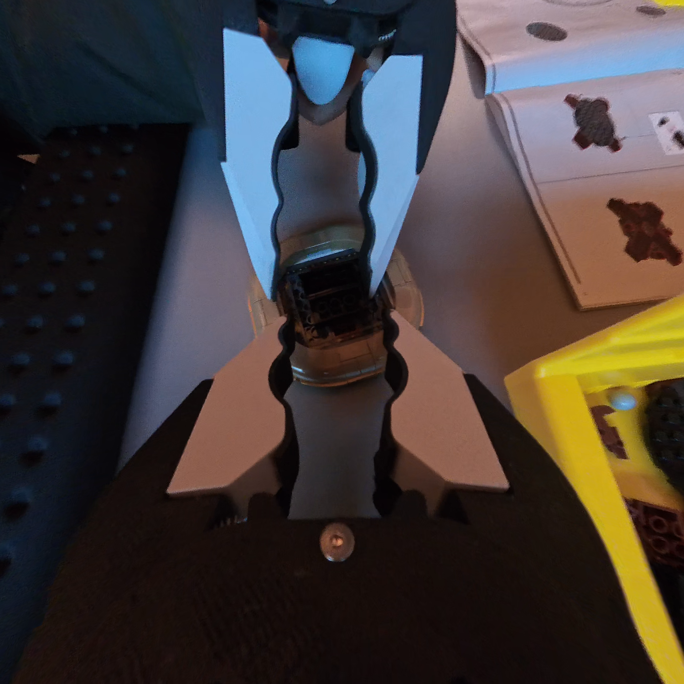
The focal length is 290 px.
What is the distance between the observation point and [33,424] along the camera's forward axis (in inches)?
5.52

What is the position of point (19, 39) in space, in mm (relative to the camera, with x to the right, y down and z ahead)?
(-187, -176, 167)

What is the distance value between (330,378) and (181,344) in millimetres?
97

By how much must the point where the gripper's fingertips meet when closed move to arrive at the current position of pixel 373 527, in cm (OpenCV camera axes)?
(0.7, 4.7, -10.1)

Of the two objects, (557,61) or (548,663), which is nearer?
(548,663)

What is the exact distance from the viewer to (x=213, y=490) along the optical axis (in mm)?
62

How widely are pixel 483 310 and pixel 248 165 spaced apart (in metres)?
0.148

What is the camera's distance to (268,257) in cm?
13.7

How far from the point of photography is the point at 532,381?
11.5 centimetres

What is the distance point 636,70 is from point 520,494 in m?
0.370

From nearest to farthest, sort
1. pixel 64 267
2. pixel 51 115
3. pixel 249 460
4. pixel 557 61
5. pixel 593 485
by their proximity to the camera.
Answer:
pixel 249 460
pixel 593 485
pixel 64 267
pixel 51 115
pixel 557 61

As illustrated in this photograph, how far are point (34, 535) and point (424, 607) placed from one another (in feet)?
0.574

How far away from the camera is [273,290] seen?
152 mm

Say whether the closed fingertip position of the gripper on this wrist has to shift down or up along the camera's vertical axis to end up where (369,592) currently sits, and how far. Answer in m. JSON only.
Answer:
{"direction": "down", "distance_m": 0.052}

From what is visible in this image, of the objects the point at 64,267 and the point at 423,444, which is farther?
the point at 64,267

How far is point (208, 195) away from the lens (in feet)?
0.692

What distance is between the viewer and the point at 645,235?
18.7 cm

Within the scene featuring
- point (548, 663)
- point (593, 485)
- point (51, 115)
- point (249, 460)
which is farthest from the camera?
point (51, 115)

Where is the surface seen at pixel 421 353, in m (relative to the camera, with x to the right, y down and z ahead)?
(0.029, 0.004, 0.104)

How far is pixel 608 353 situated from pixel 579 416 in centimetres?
2.5

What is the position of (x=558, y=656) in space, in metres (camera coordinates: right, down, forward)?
(0.029, 0.042, 0.039)

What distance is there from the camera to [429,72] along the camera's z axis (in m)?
0.115

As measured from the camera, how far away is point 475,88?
0.239 meters

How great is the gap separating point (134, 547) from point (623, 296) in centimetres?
25.0

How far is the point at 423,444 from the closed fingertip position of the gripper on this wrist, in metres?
0.093

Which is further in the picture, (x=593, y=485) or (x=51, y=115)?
(x=51, y=115)

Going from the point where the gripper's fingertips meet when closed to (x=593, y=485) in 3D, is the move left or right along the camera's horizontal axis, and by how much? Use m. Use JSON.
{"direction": "right", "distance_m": 0.089}
